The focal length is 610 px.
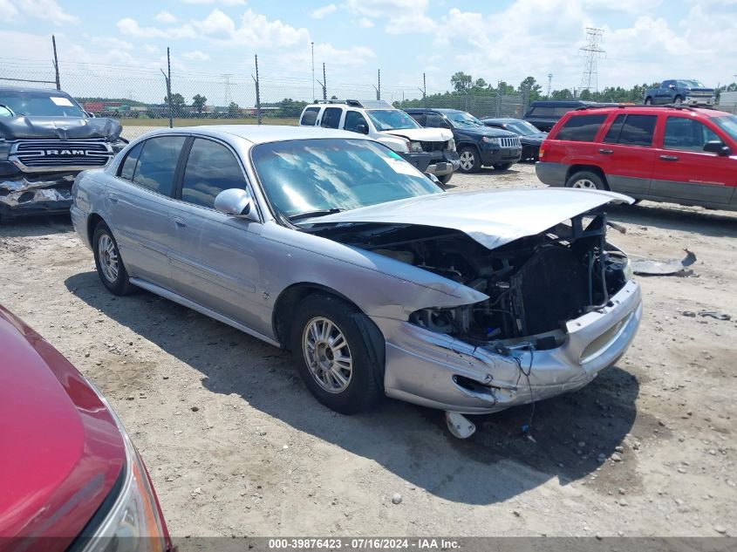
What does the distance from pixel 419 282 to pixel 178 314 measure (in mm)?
2992

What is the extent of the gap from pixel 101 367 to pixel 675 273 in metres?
5.99

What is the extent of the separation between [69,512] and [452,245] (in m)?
2.89

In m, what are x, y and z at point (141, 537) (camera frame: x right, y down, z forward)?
(-0.61, 0.70, 1.63)

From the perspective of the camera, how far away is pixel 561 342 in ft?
11.0

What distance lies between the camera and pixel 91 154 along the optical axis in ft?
31.3

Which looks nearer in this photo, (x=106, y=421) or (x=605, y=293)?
(x=106, y=421)

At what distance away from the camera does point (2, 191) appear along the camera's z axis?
346 inches

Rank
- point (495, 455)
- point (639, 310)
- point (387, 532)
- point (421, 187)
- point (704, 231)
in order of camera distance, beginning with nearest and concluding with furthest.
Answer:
point (387, 532), point (495, 455), point (639, 310), point (421, 187), point (704, 231)

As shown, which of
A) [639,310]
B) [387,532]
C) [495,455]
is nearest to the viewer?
[387,532]

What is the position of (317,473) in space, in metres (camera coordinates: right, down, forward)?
(-0.27, 1.05, 3.25)

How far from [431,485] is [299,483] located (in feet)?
2.24

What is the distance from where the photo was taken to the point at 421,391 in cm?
341

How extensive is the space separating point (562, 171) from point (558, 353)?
335 inches

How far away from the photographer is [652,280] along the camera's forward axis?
662cm

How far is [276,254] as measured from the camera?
3.96 meters

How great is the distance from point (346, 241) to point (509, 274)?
1050mm

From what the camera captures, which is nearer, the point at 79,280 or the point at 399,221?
the point at 399,221

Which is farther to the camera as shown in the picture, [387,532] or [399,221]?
[399,221]

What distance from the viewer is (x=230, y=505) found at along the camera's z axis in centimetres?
302

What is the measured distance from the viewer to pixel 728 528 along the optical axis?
2.83 m

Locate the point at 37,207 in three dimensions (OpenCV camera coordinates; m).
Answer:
(-4.88, -1.01, 8.95)

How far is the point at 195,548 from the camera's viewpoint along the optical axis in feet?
8.99
